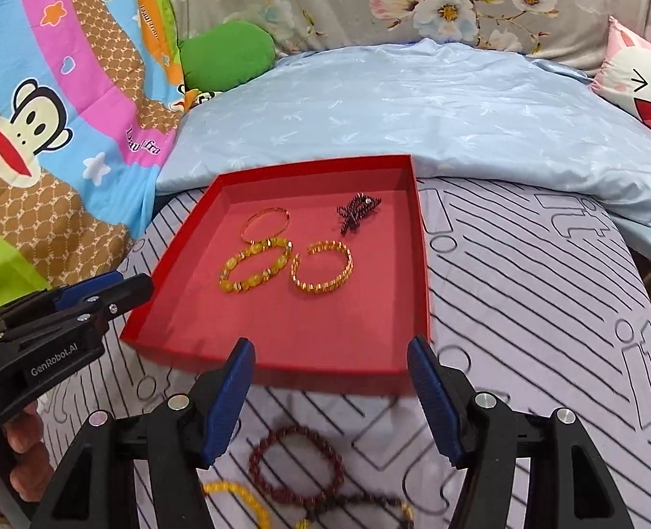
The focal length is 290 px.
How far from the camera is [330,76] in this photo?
0.641m

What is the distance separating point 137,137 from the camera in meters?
0.500

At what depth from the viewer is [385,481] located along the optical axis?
0.147 m

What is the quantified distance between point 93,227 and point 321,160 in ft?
1.269

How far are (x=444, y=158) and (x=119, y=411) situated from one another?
43.8 centimetres

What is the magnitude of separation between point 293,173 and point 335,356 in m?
0.220

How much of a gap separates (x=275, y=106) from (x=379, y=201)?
0.381 metres

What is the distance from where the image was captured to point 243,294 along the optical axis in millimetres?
271

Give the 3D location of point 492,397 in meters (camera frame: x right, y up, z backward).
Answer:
(0.050, -0.039, -0.071)

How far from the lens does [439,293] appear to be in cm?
23.0

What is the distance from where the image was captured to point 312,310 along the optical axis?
0.245 metres

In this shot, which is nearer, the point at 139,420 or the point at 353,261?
the point at 139,420

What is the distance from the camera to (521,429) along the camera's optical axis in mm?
62

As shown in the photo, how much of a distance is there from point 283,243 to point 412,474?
9.41 inches

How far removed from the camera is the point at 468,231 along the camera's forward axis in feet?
0.880

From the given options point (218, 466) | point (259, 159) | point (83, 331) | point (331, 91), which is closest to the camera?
point (83, 331)

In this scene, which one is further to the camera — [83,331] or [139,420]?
[83,331]

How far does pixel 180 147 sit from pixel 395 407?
55.8 centimetres

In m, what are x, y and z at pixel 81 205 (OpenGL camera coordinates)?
(-0.396, 0.097, -0.352)

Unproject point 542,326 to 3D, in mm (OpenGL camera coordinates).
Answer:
(173, -49, -186)

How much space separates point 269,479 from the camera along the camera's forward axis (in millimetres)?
159

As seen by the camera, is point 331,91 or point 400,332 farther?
point 331,91

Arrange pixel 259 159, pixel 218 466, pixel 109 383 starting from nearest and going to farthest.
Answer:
pixel 218 466 → pixel 109 383 → pixel 259 159
